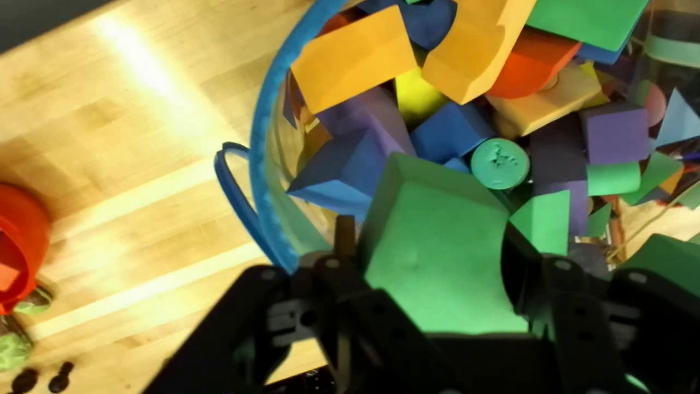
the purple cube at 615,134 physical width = 42 mm
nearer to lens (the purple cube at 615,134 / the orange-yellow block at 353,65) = the orange-yellow block
